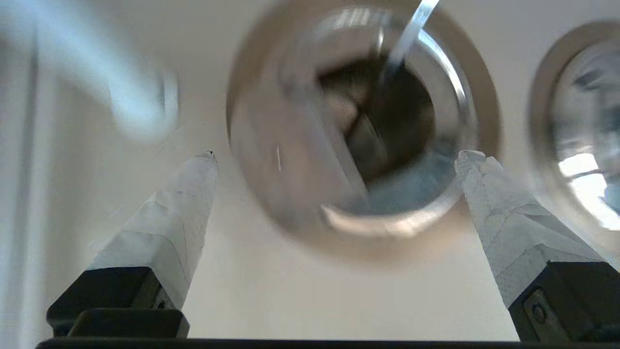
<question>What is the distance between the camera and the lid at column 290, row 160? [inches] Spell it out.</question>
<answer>Thirteen inches</answer>
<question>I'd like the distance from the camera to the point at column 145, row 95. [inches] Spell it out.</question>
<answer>Twelve inches</answer>
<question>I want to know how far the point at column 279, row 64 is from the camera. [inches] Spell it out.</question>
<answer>Thirteen inches</answer>
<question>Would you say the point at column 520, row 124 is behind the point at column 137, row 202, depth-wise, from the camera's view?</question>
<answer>Yes</answer>
